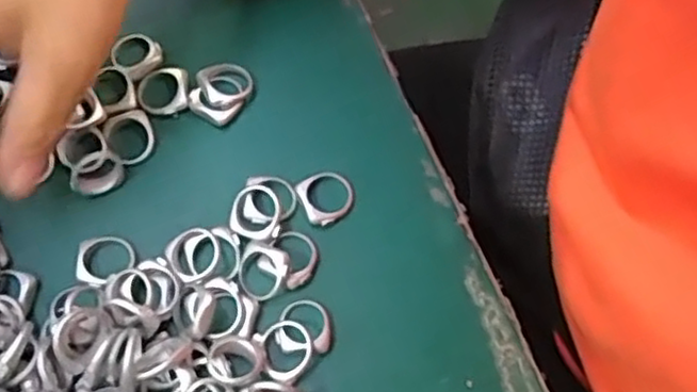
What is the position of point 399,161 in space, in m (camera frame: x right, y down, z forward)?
(0.021, -0.014, 0.309)

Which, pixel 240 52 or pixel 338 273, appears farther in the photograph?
pixel 240 52

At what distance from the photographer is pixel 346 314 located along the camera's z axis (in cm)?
28.6

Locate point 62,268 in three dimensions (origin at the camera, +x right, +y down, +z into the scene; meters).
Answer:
(-0.116, 0.030, 0.288)

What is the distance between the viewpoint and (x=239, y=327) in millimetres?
276

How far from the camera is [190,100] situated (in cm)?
31.4

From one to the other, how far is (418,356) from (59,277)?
147 millimetres

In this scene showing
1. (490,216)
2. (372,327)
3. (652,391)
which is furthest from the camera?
(490,216)

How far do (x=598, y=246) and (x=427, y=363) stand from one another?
0.254 feet

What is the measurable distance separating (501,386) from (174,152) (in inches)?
6.46

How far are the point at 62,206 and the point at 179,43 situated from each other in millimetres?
90

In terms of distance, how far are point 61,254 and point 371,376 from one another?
5.31 inches

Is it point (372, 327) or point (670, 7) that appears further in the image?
point (372, 327)

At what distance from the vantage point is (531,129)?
0.383 m

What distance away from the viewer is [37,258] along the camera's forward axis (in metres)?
0.290

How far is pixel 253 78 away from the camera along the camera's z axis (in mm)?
319

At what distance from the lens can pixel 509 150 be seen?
0.387m

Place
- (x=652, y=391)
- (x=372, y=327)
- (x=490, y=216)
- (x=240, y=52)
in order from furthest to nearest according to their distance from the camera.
(x=490, y=216) > (x=240, y=52) > (x=372, y=327) > (x=652, y=391)

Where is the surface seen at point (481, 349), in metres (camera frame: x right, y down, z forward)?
(0.051, 0.060, 0.282)

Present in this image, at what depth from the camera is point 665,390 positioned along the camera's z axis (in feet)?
0.755

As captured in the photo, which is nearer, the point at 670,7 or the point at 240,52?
the point at 670,7

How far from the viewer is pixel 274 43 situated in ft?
1.072

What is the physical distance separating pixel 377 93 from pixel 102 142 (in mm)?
120
